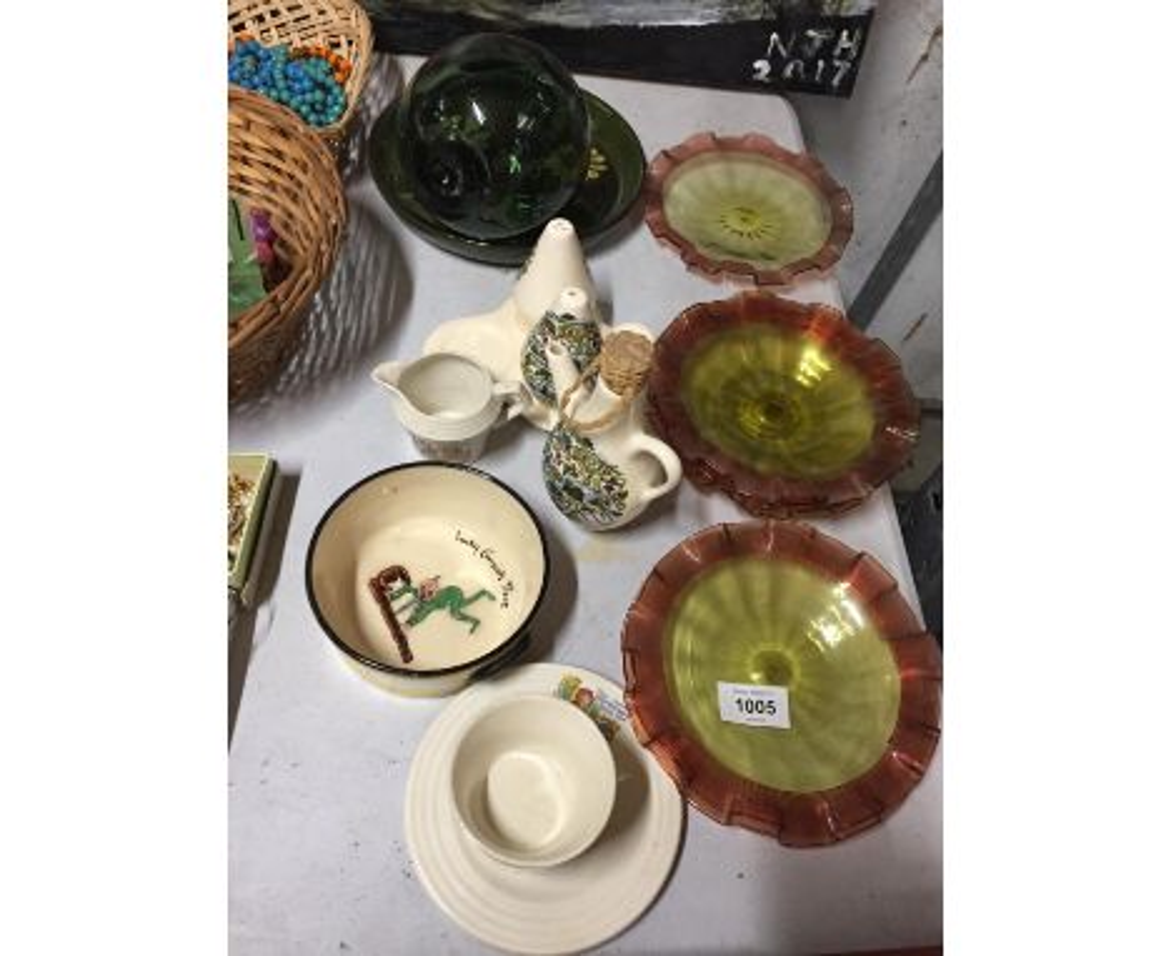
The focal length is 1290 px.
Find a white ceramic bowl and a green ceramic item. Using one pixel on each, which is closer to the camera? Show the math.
White ceramic bowl: pixel (444, 571), depth ≈ 86.3 cm
Green ceramic item: pixel (581, 208), depth ≈ 104.5 cm
Compare the depths: 86.3 < 104.5
Answer: white ceramic bowl
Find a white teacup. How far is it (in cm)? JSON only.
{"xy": [534, 782], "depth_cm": 78.0}
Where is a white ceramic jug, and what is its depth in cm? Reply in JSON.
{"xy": [606, 439], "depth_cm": 82.0}
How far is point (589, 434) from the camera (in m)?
0.815
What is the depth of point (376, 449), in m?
0.922
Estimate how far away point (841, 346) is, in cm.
99.1
